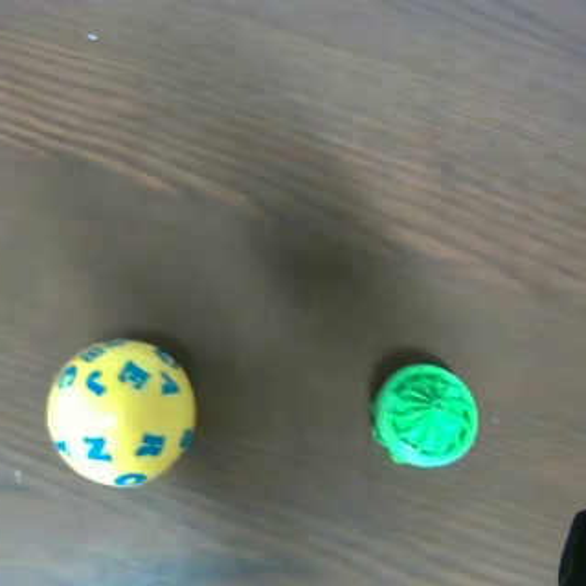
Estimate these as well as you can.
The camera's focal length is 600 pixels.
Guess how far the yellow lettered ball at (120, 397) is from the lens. around 24.8 centimetres
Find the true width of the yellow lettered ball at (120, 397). around 6.3 centimetres
